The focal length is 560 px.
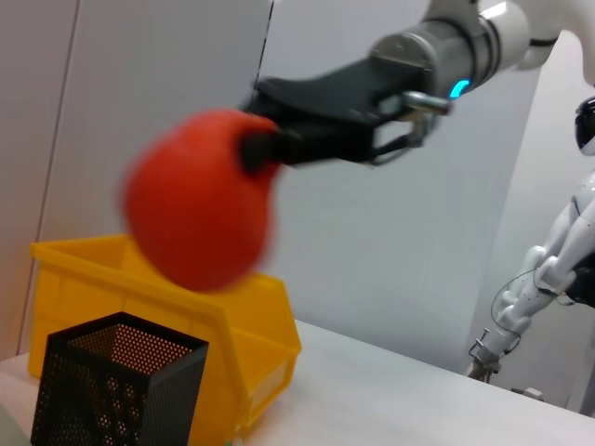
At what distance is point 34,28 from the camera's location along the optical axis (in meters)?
0.463

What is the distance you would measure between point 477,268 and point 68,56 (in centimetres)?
59.5

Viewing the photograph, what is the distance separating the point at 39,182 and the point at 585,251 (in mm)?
1601

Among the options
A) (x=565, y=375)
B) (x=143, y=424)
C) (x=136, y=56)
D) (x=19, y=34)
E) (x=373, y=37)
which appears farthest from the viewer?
(x=565, y=375)

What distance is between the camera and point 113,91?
57.2 centimetres

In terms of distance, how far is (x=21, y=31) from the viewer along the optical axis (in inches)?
17.79

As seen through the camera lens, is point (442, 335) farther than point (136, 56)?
Yes

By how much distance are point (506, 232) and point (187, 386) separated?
2.299 m

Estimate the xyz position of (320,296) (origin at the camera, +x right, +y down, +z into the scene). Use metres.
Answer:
(0.045, 0.111, 0.874)

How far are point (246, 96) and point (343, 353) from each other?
406 millimetres

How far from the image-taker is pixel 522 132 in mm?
789

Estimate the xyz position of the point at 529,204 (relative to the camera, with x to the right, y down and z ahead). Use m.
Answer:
(1.001, -0.087, 2.399)

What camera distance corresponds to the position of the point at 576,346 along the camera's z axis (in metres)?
2.386

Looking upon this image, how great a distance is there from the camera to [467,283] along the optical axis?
2.683 ft

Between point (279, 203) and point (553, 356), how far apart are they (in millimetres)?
1988

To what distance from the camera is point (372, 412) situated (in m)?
0.599

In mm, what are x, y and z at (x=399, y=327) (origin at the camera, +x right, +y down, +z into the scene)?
(161, 152, 846)

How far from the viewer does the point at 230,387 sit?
17.10 inches

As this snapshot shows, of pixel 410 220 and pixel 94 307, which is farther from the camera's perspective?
pixel 410 220

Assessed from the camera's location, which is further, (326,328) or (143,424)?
(326,328)

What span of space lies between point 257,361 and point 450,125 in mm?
462

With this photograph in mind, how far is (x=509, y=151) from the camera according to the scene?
794 millimetres

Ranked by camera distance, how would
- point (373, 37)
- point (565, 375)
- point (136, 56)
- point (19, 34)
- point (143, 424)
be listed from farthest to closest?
point (565, 375) > point (373, 37) > point (136, 56) > point (19, 34) > point (143, 424)
